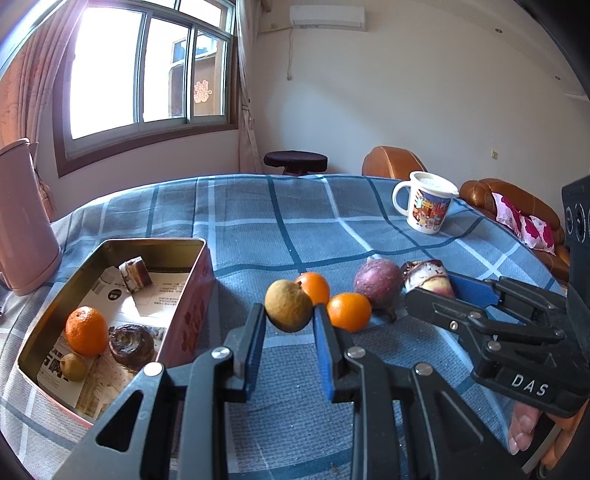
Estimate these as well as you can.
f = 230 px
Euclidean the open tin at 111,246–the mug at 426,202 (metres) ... 0.485
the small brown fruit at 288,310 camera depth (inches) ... 4.3
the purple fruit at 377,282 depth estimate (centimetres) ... 18.7
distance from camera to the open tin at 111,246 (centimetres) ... 21.7
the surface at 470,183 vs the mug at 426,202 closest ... mug at 426,202
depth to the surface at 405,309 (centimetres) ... 20.9
